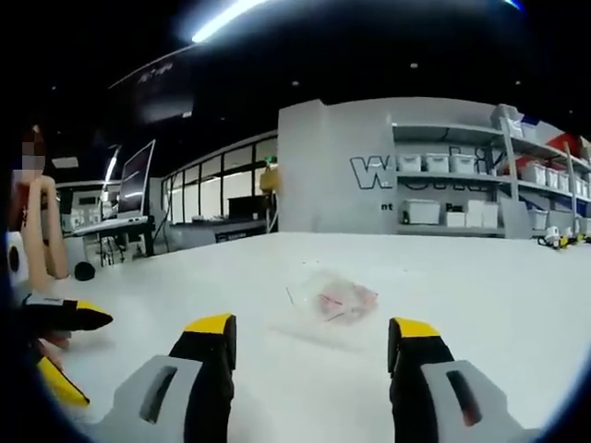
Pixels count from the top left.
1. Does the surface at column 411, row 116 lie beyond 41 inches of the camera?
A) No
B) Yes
B) Yes
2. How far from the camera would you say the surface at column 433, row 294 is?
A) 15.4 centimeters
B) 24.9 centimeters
B) 24.9 centimeters
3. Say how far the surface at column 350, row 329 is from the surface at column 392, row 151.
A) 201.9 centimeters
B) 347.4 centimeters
A) 201.9 centimeters
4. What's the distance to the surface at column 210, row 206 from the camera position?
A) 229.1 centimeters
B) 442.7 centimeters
B) 442.7 centimeters
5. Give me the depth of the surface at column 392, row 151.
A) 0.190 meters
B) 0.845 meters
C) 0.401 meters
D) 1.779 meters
D) 1.779 meters
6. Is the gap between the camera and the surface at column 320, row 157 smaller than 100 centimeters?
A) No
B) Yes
A) No
